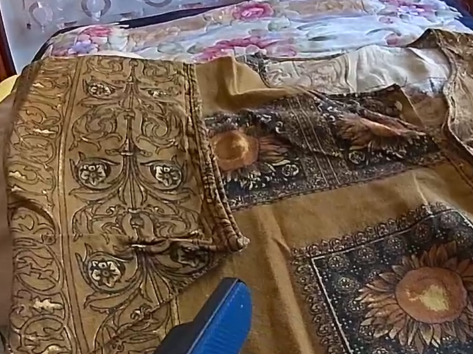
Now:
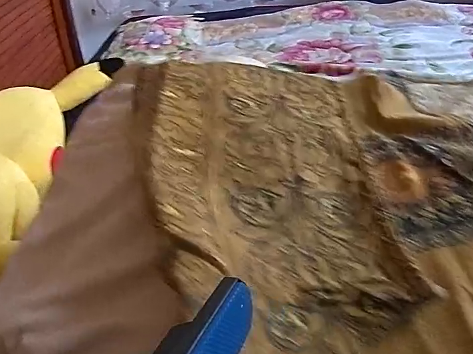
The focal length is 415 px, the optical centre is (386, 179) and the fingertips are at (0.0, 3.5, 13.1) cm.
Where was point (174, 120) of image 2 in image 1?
[38, 106]
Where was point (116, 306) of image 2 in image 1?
out of view
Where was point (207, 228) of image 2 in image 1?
[46, 189]
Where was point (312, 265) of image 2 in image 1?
[137, 222]
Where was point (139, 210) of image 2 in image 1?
[4, 182]
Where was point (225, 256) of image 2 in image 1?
[57, 211]
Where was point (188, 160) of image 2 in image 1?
[43, 138]
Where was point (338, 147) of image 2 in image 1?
[177, 121]
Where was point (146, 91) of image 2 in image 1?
[24, 85]
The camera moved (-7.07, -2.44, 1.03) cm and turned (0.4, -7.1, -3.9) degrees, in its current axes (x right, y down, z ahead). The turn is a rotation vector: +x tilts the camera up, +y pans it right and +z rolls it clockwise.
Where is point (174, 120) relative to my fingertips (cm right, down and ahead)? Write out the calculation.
In image 1: (38, 106)
Lens distortion: too large to triangulate
Depth by eye ≈ 19.5 cm
Right of the camera ≈ -11.1 cm
Down from the camera ≈ -3.1 cm
Offset = (right, down, depth) − fingertips = (-11.1, -3.1, 19.5) − (0.0, 3.5, 13.1) = (-11.1, -6.6, 6.4) cm
Between the fingers? no
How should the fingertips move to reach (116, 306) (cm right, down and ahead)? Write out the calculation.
In image 1: out of view, so can't triangulate
Depth by eye ≈ 14.0 cm
Right of the camera ≈ -11.3 cm
Down from the camera ≈ 5.3 cm
Offset = (right, down, depth) − fingertips = (-11.3, 5.3, 14.0) − (0.0, 3.5, 13.1) = (-11.3, 1.8, 0.9) cm
Between the fingers? no
